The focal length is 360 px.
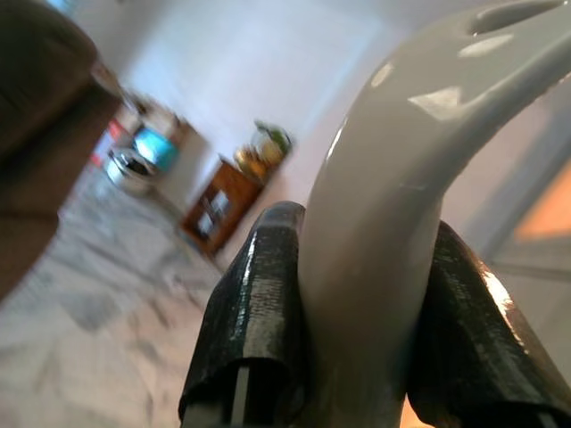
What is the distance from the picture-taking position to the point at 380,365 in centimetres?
6.0

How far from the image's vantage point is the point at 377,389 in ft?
0.203

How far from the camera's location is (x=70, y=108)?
33.52 inches

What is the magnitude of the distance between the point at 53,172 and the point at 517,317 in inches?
39.73

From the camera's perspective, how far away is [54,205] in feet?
3.013

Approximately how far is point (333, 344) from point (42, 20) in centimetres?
102.8

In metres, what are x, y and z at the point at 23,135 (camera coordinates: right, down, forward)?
(-0.582, -0.164, 0.804)

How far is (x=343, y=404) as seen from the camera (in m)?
0.061

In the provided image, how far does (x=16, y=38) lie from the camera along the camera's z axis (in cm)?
79.6

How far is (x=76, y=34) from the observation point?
2.696 feet

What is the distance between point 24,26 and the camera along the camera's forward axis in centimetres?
80.0

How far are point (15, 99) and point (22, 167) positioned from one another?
148 millimetres

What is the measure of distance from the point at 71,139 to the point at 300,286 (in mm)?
968

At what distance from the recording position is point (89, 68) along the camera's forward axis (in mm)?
844

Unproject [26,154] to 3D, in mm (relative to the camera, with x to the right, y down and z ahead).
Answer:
(-590, -124, 823)

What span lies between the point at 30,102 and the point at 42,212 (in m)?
0.270

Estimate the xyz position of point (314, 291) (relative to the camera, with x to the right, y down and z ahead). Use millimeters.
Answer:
(5, 13, 57)
